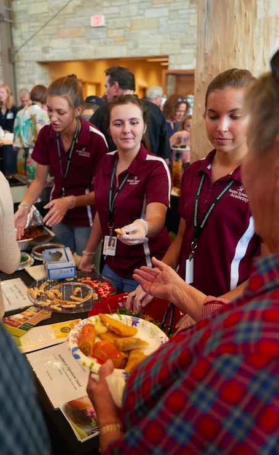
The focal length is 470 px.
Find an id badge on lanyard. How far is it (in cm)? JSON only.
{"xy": [201, 227], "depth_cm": 151.9}
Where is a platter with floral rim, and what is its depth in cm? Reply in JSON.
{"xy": [134, 321], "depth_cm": 126.6}
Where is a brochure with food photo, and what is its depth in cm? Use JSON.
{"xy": [81, 417], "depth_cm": 120.1}
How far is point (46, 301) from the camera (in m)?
1.668
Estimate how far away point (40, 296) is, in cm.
170.2
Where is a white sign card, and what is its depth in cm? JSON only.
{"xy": [59, 374], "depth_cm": 132.2}
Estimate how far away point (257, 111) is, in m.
0.843
